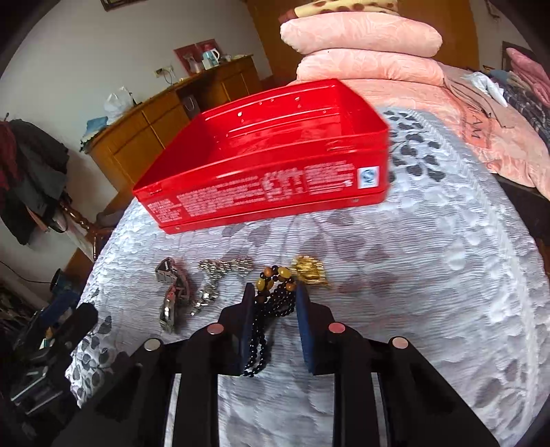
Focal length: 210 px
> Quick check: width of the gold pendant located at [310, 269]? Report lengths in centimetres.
~2.3 centimetres
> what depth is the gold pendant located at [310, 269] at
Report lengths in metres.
~0.144 metres
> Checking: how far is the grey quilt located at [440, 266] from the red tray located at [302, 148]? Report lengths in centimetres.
~12.8 centimetres
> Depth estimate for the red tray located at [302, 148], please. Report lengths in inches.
~5.3 inches
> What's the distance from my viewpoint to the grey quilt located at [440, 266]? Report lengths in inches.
~4.5 inches
